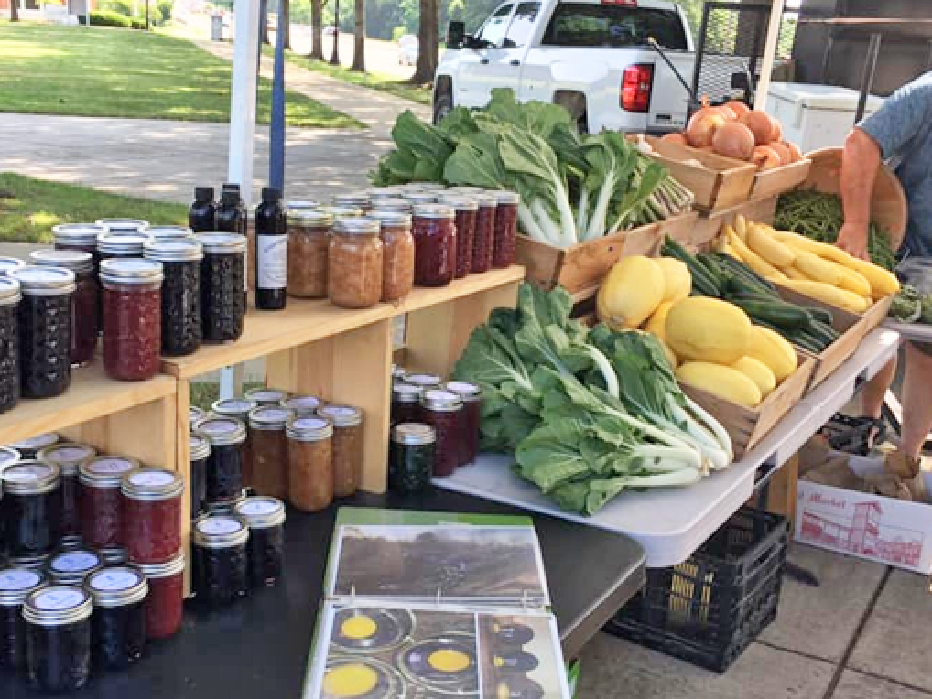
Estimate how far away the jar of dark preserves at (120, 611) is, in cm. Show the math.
Endpoints: (114, 565), (124, 668)
Real size ≈ 17.6 cm
Size in the image = sqrt((124 - 114)^2 + (668 - 565)^2) = 103 px
Focal length ≈ 1070 px
Depth = focal length * real size / size in the image = 1070 * 17.6 / 103 = 182.8 cm
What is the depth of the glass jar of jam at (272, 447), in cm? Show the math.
Endpoints: (270, 406), (264, 495)
Real size ≈ 21.1 cm
Size in the image = sqrt((270 - 264)^2 + (495 - 406)^2) = 89 px
Depth = focal length * real size / size in the image = 1070 * 21.1 / 89 = 253.7 cm
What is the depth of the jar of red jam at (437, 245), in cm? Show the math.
Endpoints: (433, 203), (433, 288)
Real size ≈ 20.8 cm
Size in the image = 288 - 203 = 85 px
Depth = focal length * real size / size in the image = 1070 * 20.8 / 85 = 261.8 cm
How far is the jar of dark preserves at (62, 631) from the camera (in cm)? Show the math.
Endpoints: (57, 584), (57, 691)
Real size ≈ 17.5 cm
Size in the image = 691 - 584 = 107 px
Depth = focal length * real size / size in the image = 1070 * 17.5 / 107 = 175.0 cm
